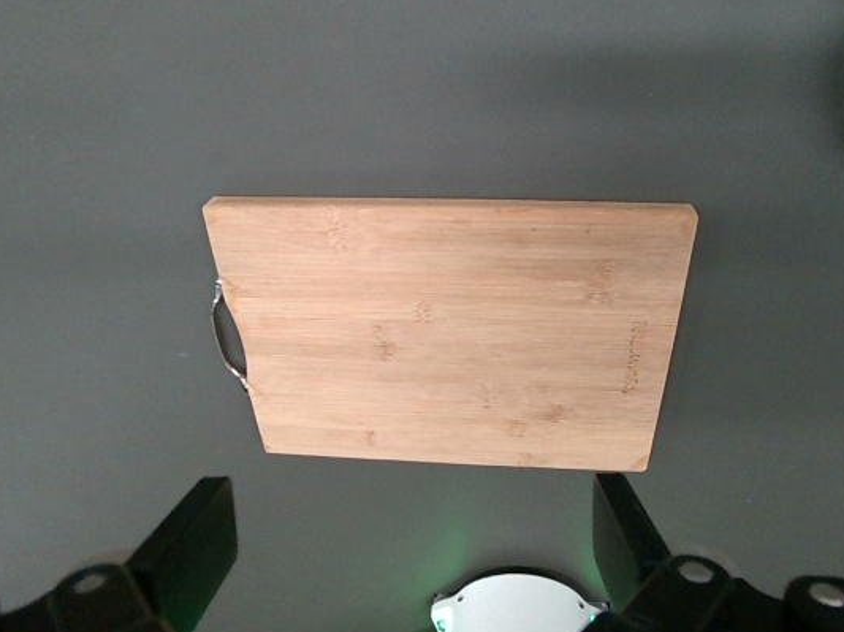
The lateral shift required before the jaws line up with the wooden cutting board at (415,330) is 1.9 centimetres to the left.
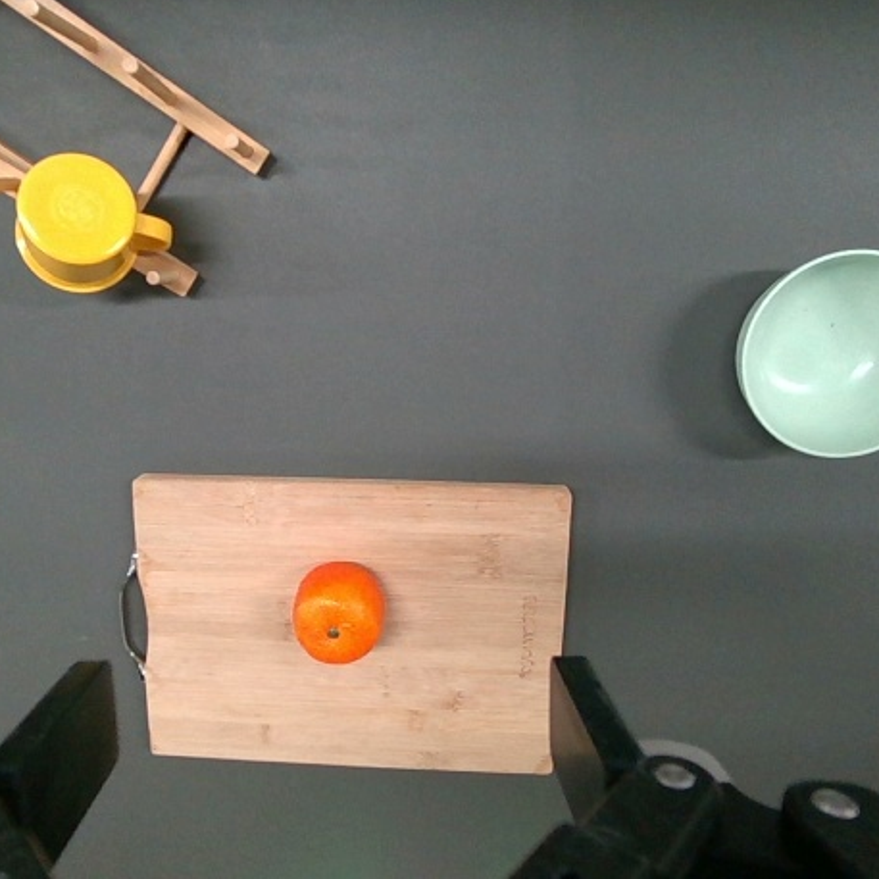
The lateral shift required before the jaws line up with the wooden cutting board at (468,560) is 7.4 centimetres to the right.
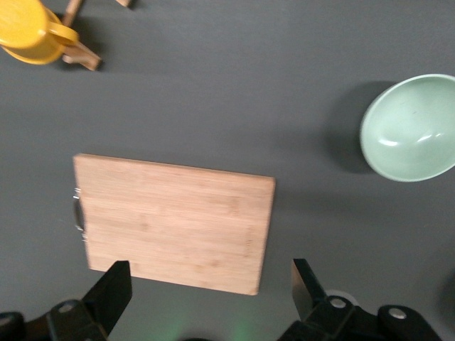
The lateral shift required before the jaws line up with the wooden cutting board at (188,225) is 6.1 centimetres to the left.
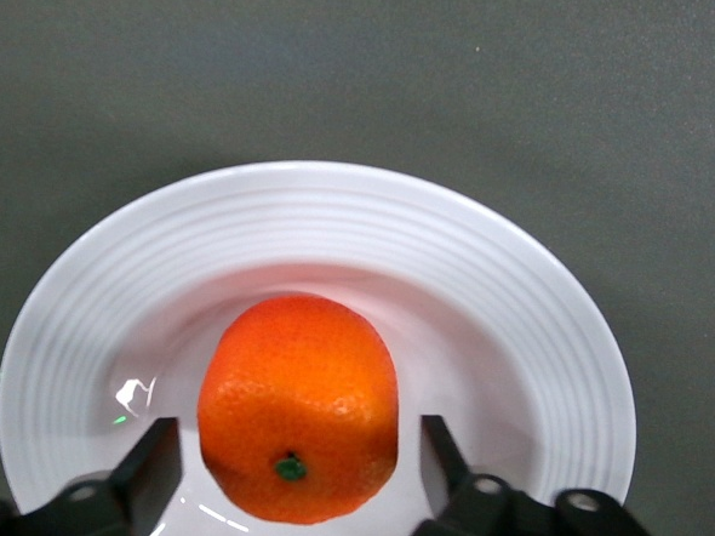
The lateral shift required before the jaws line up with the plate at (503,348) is 6.7 centimetres to the right.
